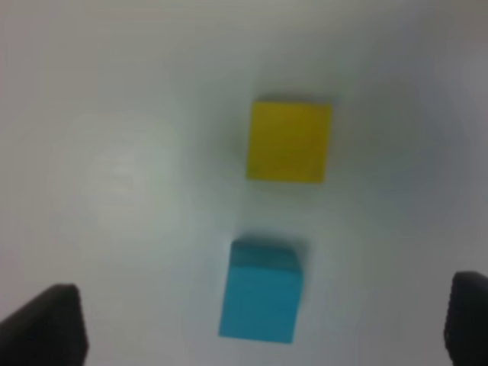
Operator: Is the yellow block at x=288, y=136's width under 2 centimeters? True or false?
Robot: false
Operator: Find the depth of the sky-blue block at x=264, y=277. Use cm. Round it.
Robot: Roughly 24 centimeters from the viewpoint.
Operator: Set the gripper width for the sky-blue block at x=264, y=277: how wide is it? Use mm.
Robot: Looks like 39 millimeters.
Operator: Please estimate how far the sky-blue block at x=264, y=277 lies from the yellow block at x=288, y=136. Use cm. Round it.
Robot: Somewhere around 7 centimeters.
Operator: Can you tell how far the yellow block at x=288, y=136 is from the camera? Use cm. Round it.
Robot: I'd say 23 centimeters.
